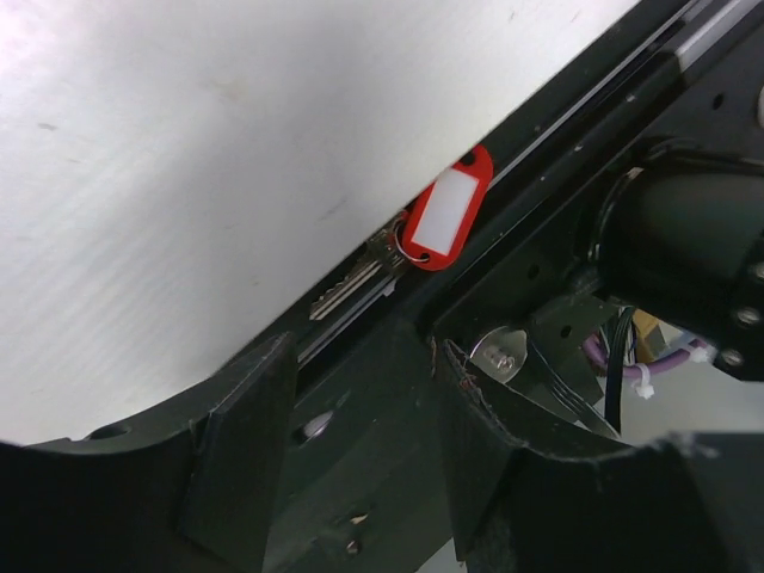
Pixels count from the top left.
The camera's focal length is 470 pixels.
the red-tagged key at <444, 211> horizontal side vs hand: right
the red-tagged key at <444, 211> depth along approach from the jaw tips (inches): 1.9
